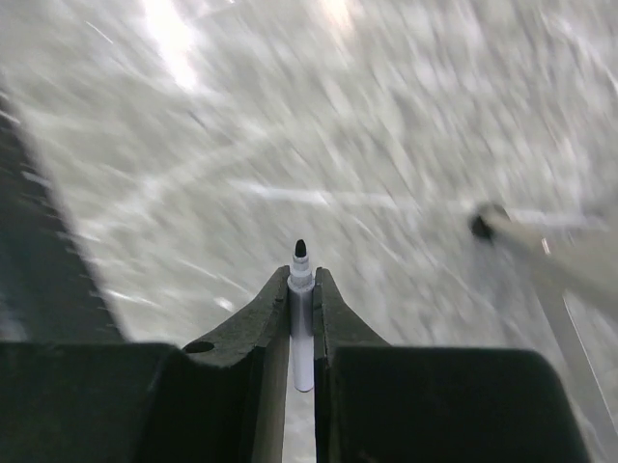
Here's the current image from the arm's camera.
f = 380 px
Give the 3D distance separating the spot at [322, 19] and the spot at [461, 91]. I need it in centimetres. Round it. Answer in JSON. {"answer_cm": 9}
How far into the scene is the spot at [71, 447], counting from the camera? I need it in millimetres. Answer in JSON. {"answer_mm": 29}
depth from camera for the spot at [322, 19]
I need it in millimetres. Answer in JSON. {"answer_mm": 204}
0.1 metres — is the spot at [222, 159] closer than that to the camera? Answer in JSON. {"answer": false}
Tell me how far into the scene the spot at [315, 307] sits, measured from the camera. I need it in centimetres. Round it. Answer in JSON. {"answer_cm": 10}
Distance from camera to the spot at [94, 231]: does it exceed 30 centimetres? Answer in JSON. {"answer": false}
